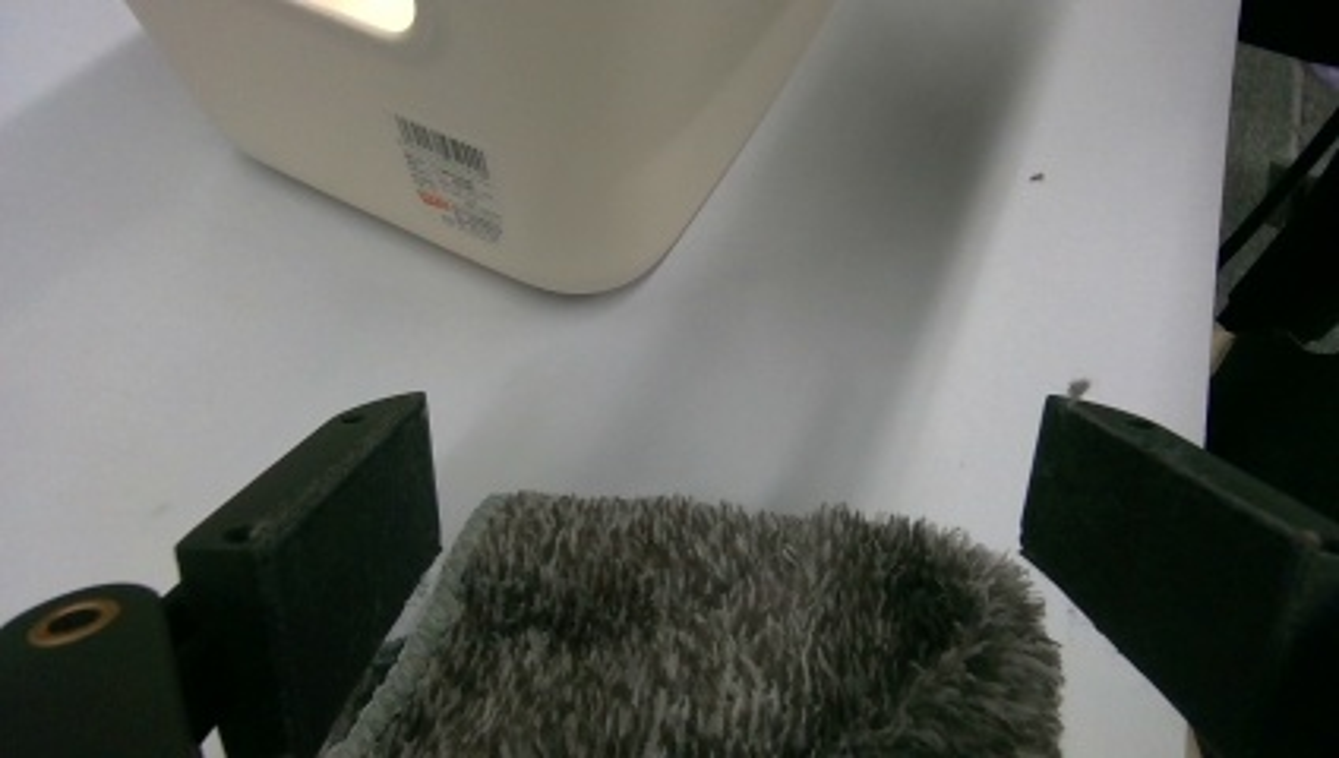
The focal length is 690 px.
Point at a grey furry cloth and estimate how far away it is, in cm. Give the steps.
Location: (648, 626)
Edges: (418, 625), (1040, 625)
Apparent size = 1040 - 418 = 622 px
True size: about 10.6 cm
Depth = focal length * true size / apparent size = 690 * 10.6 / 622 = 11.8 cm
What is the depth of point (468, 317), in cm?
21.3
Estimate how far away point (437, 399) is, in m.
0.20
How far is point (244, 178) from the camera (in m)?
0.23
